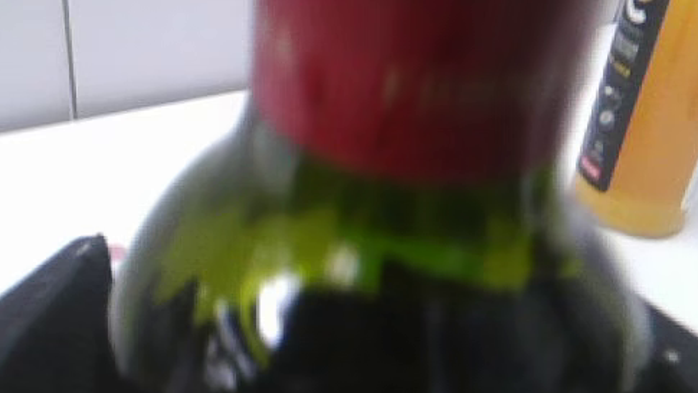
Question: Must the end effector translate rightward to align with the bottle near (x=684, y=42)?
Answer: Yes

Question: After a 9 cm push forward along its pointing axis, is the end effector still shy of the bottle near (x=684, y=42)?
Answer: Yes

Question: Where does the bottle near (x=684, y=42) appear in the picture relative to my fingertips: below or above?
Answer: Above

